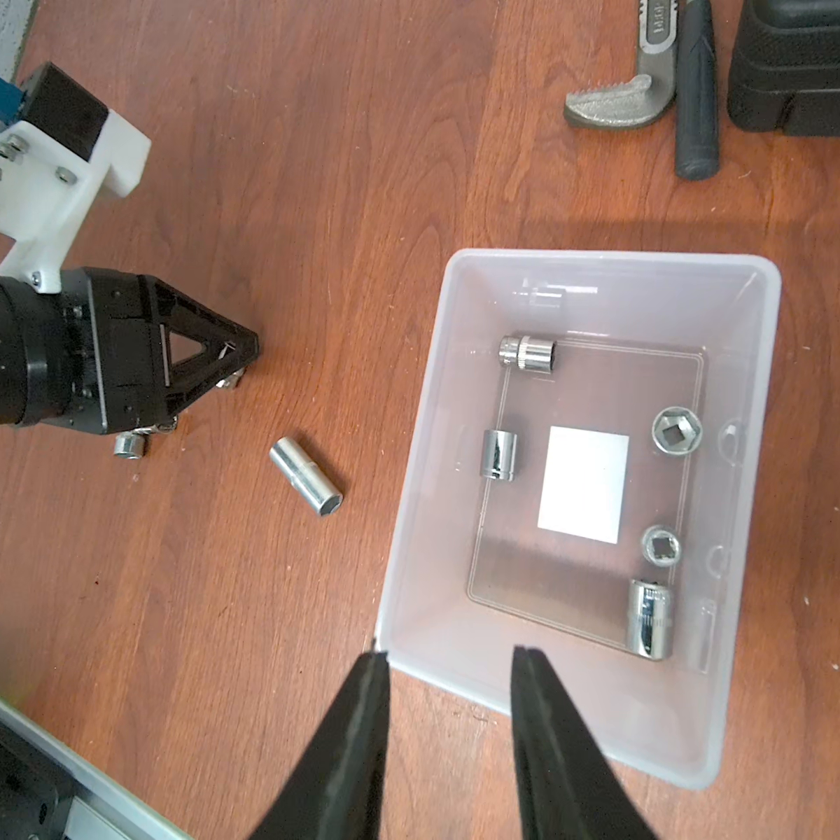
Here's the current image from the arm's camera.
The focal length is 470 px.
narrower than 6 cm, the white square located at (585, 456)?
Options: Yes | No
Yes
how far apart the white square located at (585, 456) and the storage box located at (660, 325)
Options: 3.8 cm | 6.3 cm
6.3 cm
